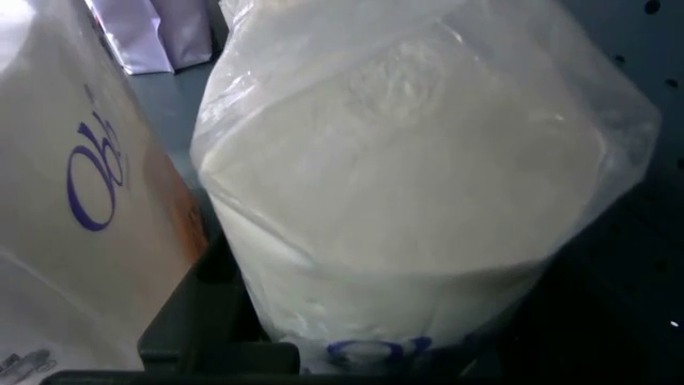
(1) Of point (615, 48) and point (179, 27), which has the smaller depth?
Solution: point (615, 48)
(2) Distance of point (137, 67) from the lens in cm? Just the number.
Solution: 38.1
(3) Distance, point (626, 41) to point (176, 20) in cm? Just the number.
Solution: 37.9
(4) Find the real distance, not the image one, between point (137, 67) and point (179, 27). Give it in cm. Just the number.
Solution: 6.7
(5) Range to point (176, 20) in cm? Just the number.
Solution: 35.8
